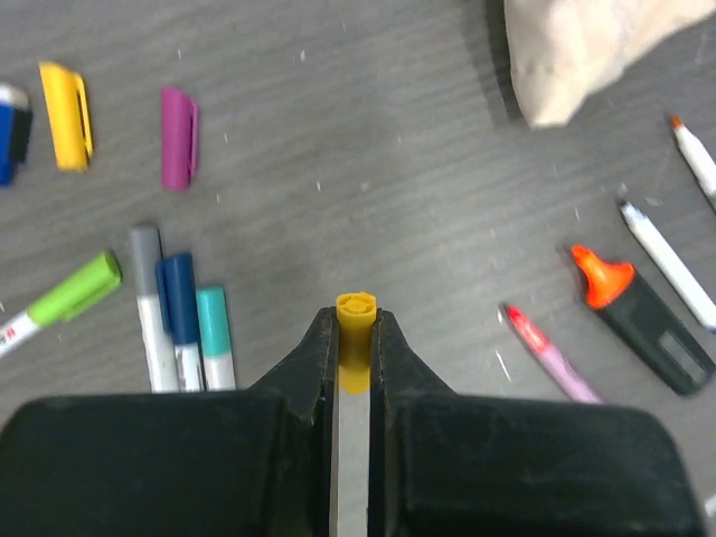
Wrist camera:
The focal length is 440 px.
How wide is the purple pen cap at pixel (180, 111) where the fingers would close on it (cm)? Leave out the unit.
1.4
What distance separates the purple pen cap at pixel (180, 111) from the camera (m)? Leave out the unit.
0.183
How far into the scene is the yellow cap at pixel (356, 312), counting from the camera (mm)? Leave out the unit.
130
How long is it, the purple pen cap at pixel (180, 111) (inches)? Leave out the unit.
1.6
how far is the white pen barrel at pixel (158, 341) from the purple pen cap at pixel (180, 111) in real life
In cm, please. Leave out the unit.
10.0
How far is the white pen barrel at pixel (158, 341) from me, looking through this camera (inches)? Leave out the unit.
7.6
